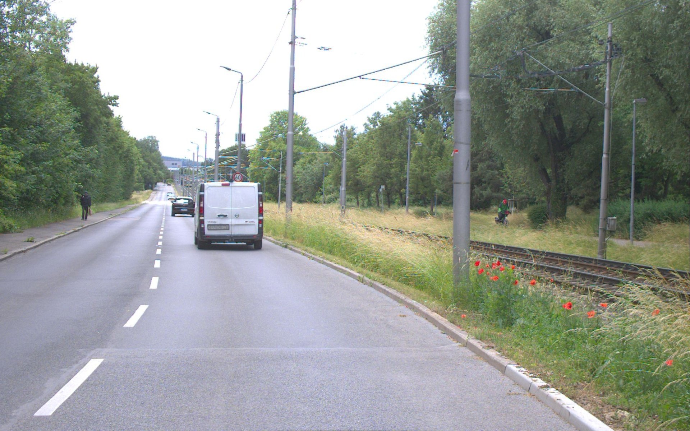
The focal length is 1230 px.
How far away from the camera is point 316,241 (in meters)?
35.8

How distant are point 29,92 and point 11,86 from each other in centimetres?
870

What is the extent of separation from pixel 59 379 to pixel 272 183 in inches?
948

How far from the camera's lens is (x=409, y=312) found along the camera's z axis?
16456 mm

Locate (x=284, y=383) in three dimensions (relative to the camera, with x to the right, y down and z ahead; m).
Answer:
(-0.47, 1.40, 10.04)

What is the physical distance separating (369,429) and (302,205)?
30016 millimetres

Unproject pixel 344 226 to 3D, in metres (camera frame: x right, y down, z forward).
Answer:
(0.04, 0.38, 30.87)

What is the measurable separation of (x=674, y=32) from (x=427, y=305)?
3773 centimetres

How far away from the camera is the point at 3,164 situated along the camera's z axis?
41.4 metres

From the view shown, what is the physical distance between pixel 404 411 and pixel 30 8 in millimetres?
47109

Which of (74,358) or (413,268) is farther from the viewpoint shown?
(413,268)

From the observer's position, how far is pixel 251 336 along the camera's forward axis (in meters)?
13.7

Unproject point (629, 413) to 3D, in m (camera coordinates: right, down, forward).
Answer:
(1.93, 1.36, 8.30)

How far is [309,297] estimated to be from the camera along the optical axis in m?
18.8

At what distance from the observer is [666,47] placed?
1999 inches

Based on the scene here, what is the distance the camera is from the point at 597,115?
7162 centimetres

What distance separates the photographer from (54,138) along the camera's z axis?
2153 inches

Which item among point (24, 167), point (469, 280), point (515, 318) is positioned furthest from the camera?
point (24, 167)

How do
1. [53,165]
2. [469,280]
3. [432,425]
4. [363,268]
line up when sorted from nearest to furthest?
1. [432,425]
2. [469,280]
3. [363,268]
4. [53,165]

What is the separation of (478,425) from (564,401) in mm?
885

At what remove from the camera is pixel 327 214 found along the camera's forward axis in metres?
33.0

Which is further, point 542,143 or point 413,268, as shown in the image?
point 542,143

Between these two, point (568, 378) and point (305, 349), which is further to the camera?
point (305, 349)
